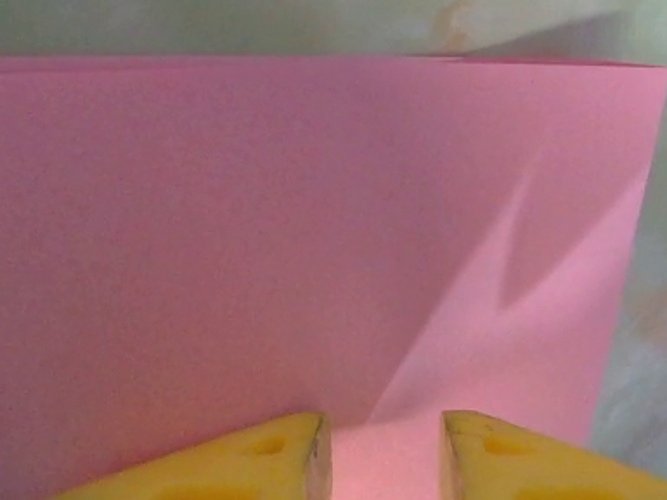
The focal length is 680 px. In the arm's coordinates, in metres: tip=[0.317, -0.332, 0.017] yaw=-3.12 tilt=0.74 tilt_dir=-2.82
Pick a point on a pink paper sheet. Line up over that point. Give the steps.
Pink paper sheet: pixel (191, 250)
Going straight down, the gripper lands at: (381, 400)
Gap right in the picture ≈ -0.025 m
Gap up in the picture ≈ 0.030 m
Picture right, in the arm's axes = (cos(yaw), sin(yaw)) = (cos(-3.12), sin(-3.12)) = (-1.000, -0.022)
Picture up, in the arm's axes = (-sin(yaw), cos(yaw)) = (0.022, -1.000)
Move = gap right × picture right + gap up × picture up = -0.025 × (-1.000, -0.022) + 0.030 × (0.022, -1.000) = (0.026, -0.029) m
New position = tip + move = (0.317, -0.332) + (0.026, -0.029) = (0.343, -0.361) m
Distance to move = √(0.026² + (-0.029)²) = 0.039 m
Lined up before moving (within 0.02 m)? 0.039 ≥ 0.02, so no
